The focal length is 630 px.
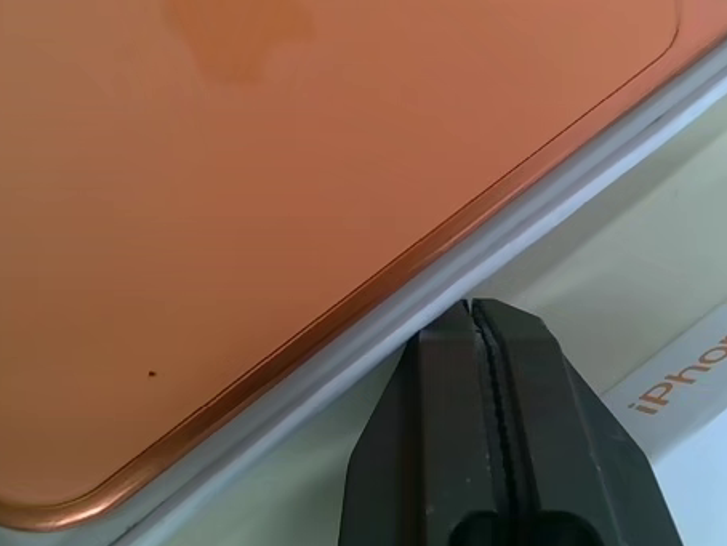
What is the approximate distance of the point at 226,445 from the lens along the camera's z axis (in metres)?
0.079

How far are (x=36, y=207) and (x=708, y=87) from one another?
0.303ft

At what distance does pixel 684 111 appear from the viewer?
0.290ft

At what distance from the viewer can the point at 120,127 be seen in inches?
3.01

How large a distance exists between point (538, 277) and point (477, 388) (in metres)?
0.039

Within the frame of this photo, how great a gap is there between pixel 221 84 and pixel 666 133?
62 millimetres

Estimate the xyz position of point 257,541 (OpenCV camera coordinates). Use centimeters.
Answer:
(-1.6, 4.0, 9.5)

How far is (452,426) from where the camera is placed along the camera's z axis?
0.064 meters

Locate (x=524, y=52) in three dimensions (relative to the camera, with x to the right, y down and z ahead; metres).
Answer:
(0.022, -0.030, 0.083)

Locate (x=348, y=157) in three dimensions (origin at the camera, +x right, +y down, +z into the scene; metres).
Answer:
(-0.002, -0.015, 0.080)

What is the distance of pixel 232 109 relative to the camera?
0.256 feet

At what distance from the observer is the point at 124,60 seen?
0.076m

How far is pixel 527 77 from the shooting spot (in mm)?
83

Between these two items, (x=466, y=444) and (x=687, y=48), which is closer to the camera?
(x=466, y=444)

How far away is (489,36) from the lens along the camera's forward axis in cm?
8.2

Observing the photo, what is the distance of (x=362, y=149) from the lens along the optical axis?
8.1 cm

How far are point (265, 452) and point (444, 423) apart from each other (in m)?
0.026

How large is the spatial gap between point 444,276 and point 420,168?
1.4 centimetres

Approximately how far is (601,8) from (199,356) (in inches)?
2.78
